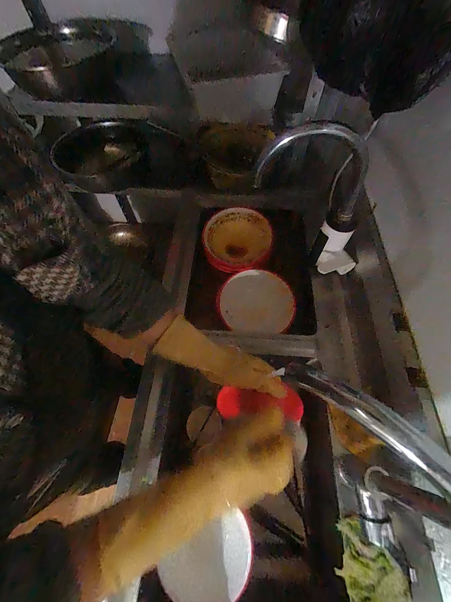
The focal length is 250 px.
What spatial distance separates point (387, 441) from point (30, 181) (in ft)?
1.116

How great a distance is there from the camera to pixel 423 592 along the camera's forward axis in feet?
1.265

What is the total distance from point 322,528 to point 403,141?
2.608 ft

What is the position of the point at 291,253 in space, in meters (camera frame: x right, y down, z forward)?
(0.212, -0.163, 0.798)

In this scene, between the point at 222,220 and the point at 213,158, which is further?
the point at 222,220

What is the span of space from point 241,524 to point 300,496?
0.224 metres

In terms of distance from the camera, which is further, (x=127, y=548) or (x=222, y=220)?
(x=222, y=220)

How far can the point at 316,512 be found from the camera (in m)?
0.621

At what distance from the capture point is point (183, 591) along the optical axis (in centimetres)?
44.1

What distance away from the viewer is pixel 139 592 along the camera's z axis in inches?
16.94

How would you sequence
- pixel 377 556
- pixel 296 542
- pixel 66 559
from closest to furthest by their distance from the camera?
pixel 66 559 → pixel 377 556 → pixel 296 542

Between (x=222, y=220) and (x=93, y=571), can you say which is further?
(x=222, y=220)

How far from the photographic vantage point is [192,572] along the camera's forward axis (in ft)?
1.474

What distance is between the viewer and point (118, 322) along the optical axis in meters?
0.394

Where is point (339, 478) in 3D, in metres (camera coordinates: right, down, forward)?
(0.198, 0.302, 0.469)

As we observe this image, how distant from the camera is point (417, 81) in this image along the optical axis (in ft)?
0.973

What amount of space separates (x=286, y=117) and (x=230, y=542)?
2.369 ft

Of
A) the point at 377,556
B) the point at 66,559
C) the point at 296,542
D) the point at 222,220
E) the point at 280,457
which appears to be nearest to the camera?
the point at 66,559

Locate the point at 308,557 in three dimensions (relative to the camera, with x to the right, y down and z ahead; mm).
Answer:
(171, 520, 571)

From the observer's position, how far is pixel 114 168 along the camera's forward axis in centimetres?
101.1

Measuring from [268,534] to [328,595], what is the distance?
0.435ft

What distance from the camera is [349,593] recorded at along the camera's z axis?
0.408 meters

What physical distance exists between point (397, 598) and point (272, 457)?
28.5cm
